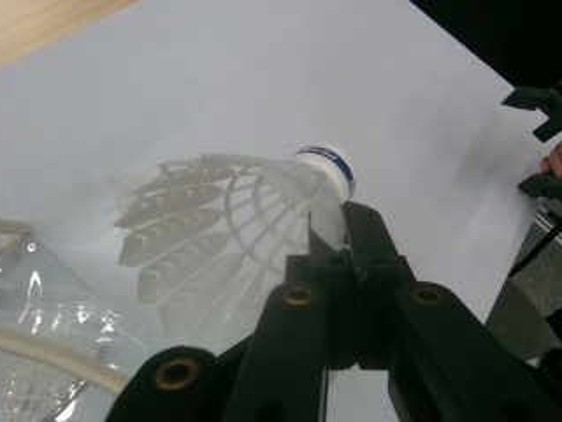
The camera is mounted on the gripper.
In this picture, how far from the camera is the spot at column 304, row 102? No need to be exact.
0.42 m
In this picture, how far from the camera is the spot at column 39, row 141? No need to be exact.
0.33 m
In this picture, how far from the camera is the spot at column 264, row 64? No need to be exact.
0.43 m
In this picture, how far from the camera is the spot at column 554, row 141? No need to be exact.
0.50 m
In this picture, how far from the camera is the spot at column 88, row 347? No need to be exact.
0.29 m
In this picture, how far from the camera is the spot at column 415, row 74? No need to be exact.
0.48 m
